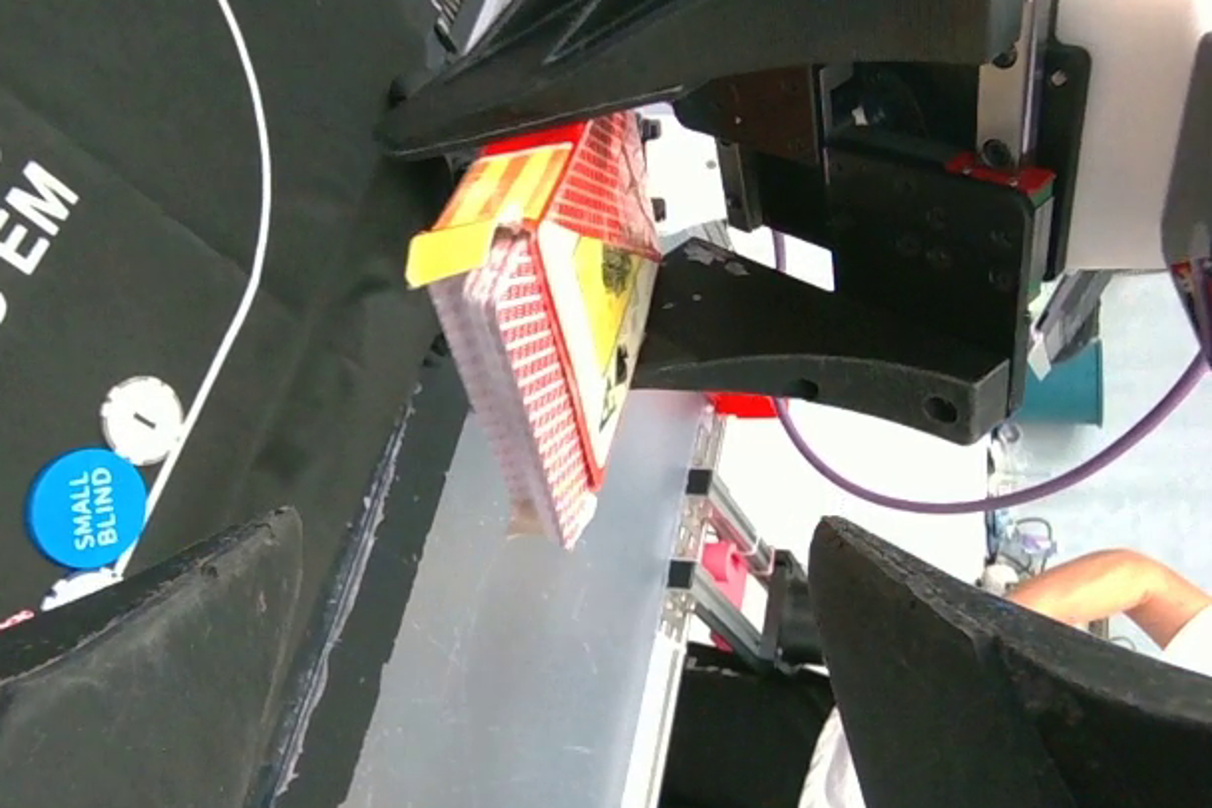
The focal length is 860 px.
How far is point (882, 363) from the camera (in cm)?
19.4
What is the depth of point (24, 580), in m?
0.340
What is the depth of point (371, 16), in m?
0.517
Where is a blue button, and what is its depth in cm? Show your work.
Position in the image: (90, 486)
Edge pixels: (87, 448), (87, 568)
Span in pixels = 568 - 448 = 120 px
Physical span ~ 5.0 cm
Depth = focal length * physical span / span in pixels = 860 * 5.0 / 120 = 35.8 cm
